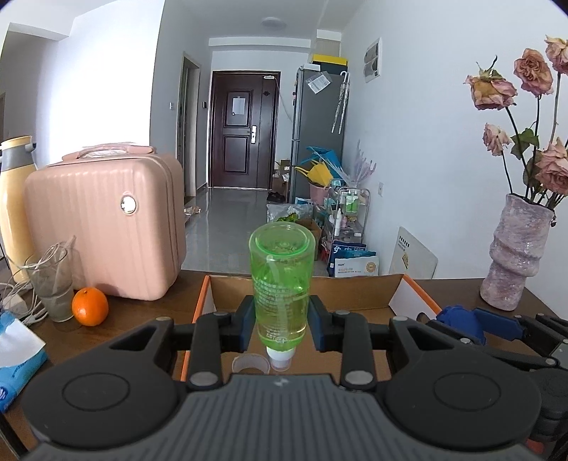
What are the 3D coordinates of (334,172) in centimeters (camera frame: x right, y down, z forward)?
(48.8, -60.3, 243.1)

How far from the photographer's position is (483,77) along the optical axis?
21.9 centimetres

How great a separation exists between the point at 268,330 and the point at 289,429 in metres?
0.092

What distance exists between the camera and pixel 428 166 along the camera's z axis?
1.149m

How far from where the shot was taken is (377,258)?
1.656 meters

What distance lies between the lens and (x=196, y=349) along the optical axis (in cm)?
7.4

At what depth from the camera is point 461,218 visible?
0.896 meters

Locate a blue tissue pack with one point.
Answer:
(14, 358)

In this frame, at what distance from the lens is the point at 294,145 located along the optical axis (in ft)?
9.270

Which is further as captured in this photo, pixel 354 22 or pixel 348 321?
pixel 354 22

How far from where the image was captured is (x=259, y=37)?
342.1cm

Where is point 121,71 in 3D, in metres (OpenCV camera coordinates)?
(-1.644, -1.683, 1.951)

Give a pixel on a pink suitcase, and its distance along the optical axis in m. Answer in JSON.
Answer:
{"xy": [103, 227], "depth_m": 0.338}

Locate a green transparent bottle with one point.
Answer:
[280, 283]

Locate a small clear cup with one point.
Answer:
(248, 365)

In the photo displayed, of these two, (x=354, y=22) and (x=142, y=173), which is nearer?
(x=142, y=173)

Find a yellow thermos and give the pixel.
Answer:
(14,205)

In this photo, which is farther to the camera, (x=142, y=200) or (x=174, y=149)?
(x=174, y=149)

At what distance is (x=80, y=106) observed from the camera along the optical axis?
203.2 cm

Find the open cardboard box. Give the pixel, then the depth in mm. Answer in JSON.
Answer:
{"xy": [355, 283], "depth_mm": 418}

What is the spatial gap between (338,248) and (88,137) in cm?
280.3

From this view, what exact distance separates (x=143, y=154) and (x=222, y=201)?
11.858 ft

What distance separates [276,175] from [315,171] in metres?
1.891
